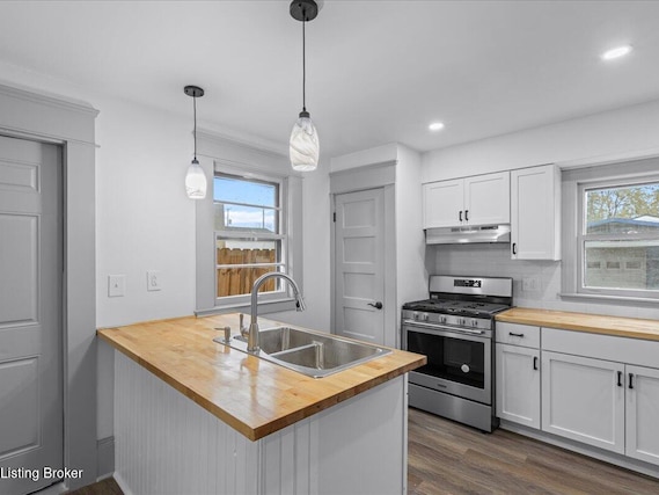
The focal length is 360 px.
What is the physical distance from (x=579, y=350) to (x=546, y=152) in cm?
158

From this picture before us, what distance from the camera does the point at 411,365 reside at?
1.67 meters

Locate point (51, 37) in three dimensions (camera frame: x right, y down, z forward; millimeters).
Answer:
(-1352, -1019, 1737)

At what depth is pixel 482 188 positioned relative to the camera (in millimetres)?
3330

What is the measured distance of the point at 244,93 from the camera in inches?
93.3

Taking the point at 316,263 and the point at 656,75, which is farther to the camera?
the point at 316,263

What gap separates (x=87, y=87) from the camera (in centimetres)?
223

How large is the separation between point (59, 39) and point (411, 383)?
343cm

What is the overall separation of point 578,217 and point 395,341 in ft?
6.21

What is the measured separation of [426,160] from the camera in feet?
12.3

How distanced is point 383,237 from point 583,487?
2.26 m

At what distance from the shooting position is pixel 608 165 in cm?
291

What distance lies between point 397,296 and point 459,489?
1.57m

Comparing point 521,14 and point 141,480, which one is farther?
point 141,480

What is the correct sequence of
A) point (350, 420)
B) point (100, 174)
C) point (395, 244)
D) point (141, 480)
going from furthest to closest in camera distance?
point (395, 244) → point (100, 174) → point (141, 480) → point (350, 420)

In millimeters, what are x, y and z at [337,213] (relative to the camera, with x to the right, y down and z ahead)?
(86, -364, 3930)

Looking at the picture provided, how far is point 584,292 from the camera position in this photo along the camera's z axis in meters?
3.06

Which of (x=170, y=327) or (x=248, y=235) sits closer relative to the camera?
(x=170, y=327)

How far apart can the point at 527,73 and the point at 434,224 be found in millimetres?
1684

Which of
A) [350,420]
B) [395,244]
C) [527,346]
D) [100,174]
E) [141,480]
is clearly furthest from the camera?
[395,244]

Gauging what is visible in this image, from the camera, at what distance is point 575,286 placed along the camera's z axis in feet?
10.1

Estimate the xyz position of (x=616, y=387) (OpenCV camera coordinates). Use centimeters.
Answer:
(188, 92, 240)

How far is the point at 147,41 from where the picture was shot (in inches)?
69.9
